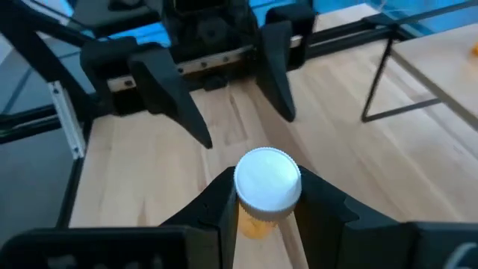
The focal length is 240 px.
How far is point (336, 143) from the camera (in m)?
0.409
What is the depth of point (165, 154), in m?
0.447
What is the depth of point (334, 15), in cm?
67.3
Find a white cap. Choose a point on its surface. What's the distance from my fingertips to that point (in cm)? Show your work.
Where the fingertips would meet: at (267, 175), depth: about 10.9 cm
White cap: at (267, 185), depth: about 9.0 cm
Ahead = object depth - fingertip depth = 9.0 - 10.9 = -1.9 cm
Right of the fingertips: about -0.2 cm
Down from the fingertips: about 0.1 cm
Straight-line distance = sqrt(ahead^2 + right^2 + down^2) = sqrt((-1.9)^2 + (-0.2)^2 + 0.1^2) = 1.9 cm
